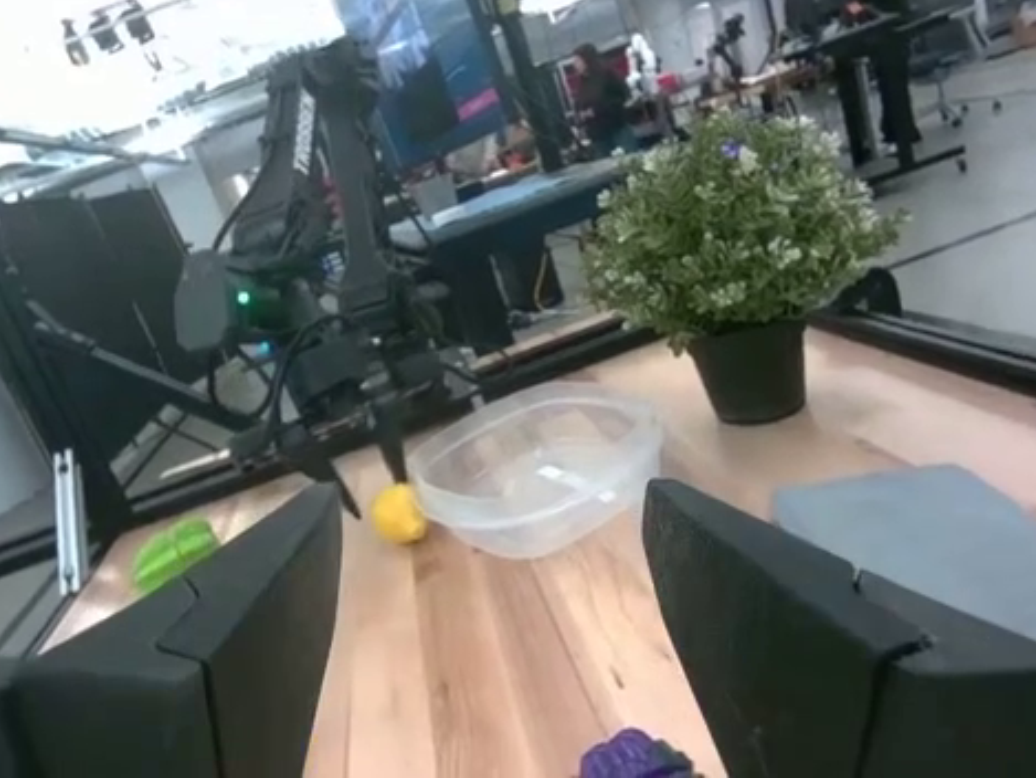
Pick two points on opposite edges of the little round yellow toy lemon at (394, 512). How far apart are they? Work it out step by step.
Real size ≈ 4.2 cm
Endpoints: (384, 489), (408, 541)
Apparent size = √((408 - 384)² + (541 - 489)²) = 57 px
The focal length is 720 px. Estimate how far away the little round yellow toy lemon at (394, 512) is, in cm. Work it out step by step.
Depth = focal length × real size / apparent size = 720 × 4.2 / 57 = 53.1 cm
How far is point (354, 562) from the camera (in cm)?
53.9
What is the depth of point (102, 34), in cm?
389.6
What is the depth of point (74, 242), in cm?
383.0
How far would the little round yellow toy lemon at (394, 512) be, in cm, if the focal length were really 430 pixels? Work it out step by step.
Depth = focal length × real size / apparent size = 430 × 4.2 / 57 = 31.7 cm
